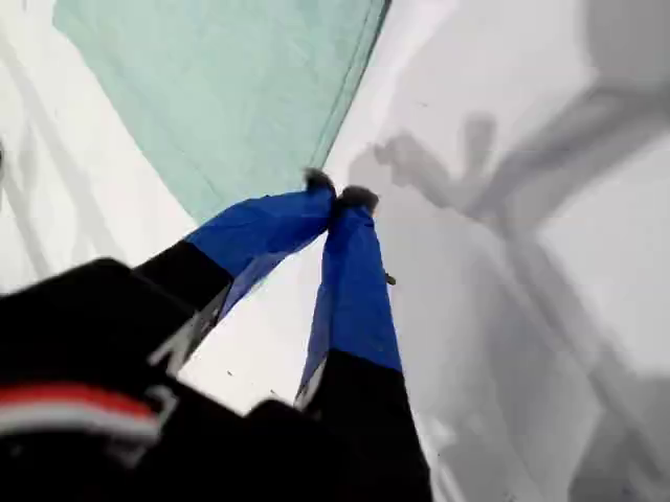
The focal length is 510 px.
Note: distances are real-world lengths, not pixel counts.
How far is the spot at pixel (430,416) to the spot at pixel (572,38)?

I'd say 13.9 centimeters.

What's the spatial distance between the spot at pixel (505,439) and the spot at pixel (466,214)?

Around 7.9 centimeters.

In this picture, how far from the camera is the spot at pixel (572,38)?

Its depth is about 14.6 centimeters.

